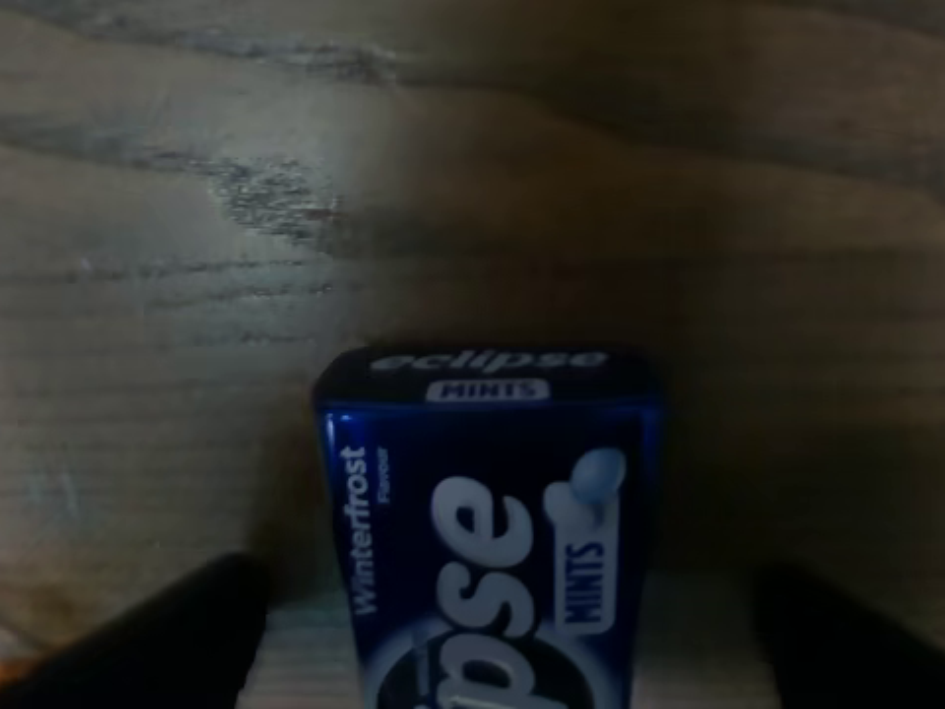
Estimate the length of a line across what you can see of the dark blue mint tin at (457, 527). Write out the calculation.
True span ≈ 3.8 cm
Opposite edges: (335, 527), (648, 527)
Span in the image = 648 - 335 = 313 px
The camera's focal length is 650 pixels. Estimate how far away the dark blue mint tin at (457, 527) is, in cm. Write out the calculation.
Depth = focal length * true span / span in the image = 650 * 3.8 / 313 = 7.9 cm
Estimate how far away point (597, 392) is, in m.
0.08
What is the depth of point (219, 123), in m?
0.08
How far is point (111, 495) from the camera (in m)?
0.10
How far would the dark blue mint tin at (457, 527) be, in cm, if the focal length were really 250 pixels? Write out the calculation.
Depth = focal length * true span / span in the image = 250 * 3.8 / 313 = 3.0 cm
